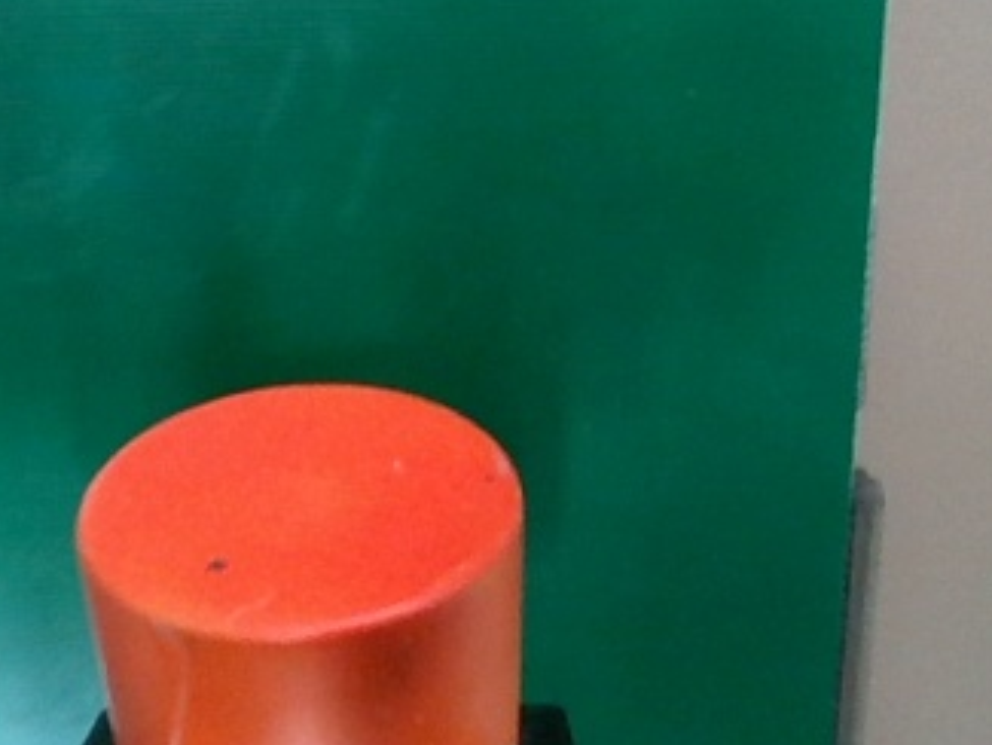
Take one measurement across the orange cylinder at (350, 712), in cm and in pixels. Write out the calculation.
Physical size ≈ 4.3 cm
Edges: (111, 712), (517, 712)
Apparent size = 517 − 111 = 406 px
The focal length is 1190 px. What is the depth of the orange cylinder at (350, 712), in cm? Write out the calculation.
Depth = focal length × physical size ÷ apparent size = 1190 × 4.3 ÷ 406 = 12.6 cm
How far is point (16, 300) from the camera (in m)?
0.165
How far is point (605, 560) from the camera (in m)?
0.187
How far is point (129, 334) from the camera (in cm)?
16.9
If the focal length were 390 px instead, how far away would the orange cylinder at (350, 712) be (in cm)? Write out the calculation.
Depth = focal length × physical size ÷ apparent size = 390 × 4.3 ÷ 406 = 4.1 cm
